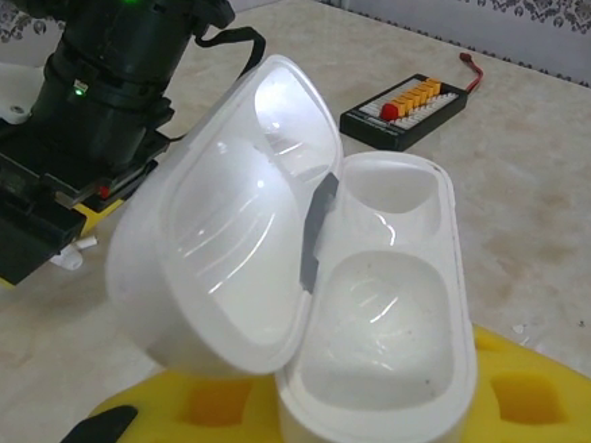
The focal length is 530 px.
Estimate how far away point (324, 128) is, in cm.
9.2
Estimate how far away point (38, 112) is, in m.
0.27
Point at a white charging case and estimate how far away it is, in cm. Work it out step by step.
Location: (269, 254)
Edges: (168, 158), (469, 403)
Span in the image = sqrt((469 - 168)^2 + (403 - 158)^2) = 388 px
Actual span ≈ 4.2 cm
Depth = focal length * actual span / span in the image = 530 * 4.2 / 388 = 5.7 cm
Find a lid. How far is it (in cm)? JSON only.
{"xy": [215, 265], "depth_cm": 5.5}
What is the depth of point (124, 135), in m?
0.28
